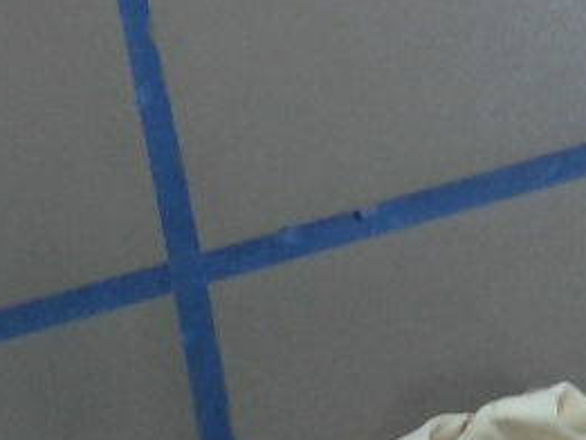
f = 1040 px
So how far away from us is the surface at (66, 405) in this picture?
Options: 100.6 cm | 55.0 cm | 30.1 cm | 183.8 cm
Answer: 30.1 cm
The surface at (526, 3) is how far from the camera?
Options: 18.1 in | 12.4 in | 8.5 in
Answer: 12.4 in
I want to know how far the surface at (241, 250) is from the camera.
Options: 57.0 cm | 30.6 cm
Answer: 30.6 cm
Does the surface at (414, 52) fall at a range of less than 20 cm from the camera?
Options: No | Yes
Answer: No
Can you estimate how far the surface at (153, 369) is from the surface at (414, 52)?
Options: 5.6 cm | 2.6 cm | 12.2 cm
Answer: 12.2 cm
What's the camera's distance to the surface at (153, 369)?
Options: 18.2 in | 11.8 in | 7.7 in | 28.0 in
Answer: 11.8 in
